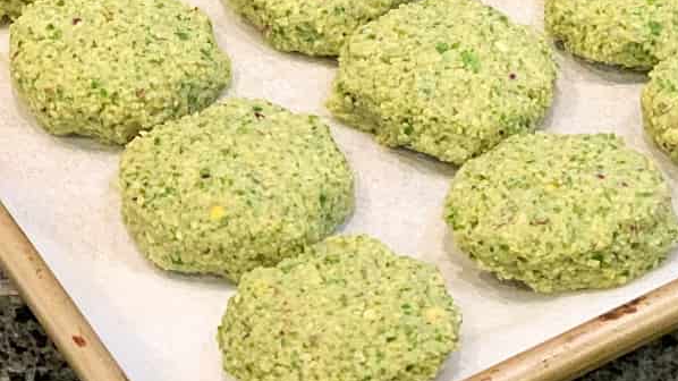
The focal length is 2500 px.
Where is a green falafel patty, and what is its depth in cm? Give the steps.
Location: (339, 332)
Endpoints: (221, 350), (459, 314)
Apparent size = sqrt((459 - 221)^2 + (350 - 314)^2) = 241 px
True size: about 5.6 cm
Distance from the camera = focal length * true size / apparent size = 2500 * 5.6 / 241 = 58.1 cm
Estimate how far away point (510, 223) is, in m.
0.607
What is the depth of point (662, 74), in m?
0.655
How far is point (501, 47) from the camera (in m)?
0.661
